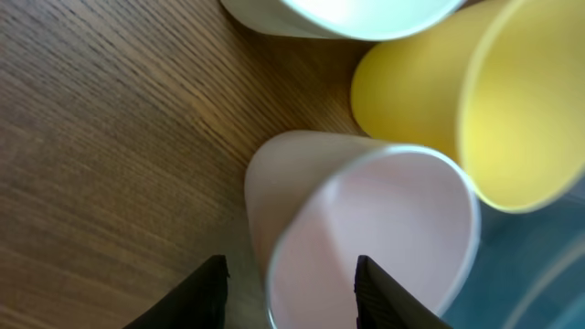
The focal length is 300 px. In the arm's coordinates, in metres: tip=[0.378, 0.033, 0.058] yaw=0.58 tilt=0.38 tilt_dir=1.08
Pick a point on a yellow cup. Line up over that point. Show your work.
Yellow cup: pixel (468, 90)
Going straight down, the gripper lands at: (251, 199)
Error right in the picture ≈ 0.051 m
Error up in the picture ≈ 0.056 m
Picture right, in the arm's axes = (cos(yaw), sin(yaw)) = (cos(0.58), sin(0.58)) = (0.836, 0.548)
Picture up, in the arm's axes = (-sin(yaw), cos(yaw)) = (-0.548, 0.836)
Move = error right × picture right + error up × picture up = 0.051 × (0.836, 0.548) + 0.056 × (-0.548, 0.836) = (0.012, 0.075) m
New position = tip + move = (0.378, 0.033) + (0.012, 0.075) = (0.390, 0.108) m
Length of the move = √(0.012² + 0.075²) = 0.076 m
Lined up to begin with (within 0.02 m)? 0.076 ≥ 0.02, so no
